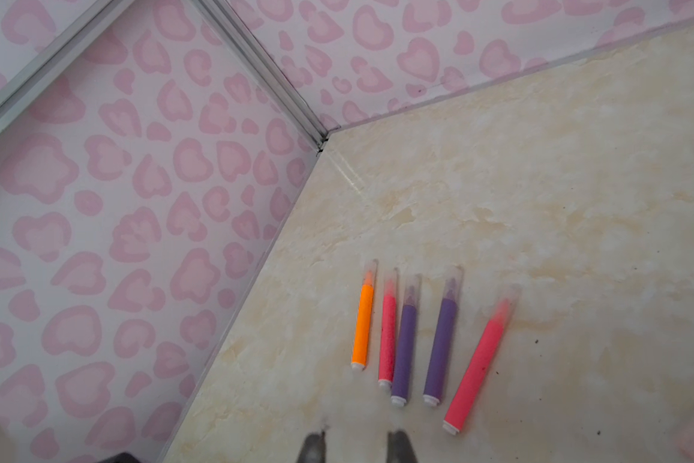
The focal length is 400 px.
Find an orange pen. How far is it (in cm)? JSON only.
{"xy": [373, 265], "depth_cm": 52.2}
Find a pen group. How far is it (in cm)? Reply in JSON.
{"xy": [397, 342], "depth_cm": 43.3}
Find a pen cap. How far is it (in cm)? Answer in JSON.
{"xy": [453, 282], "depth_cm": 42.6}
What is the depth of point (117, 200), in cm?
61.4
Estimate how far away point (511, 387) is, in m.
0.34
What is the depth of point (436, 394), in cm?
36.5
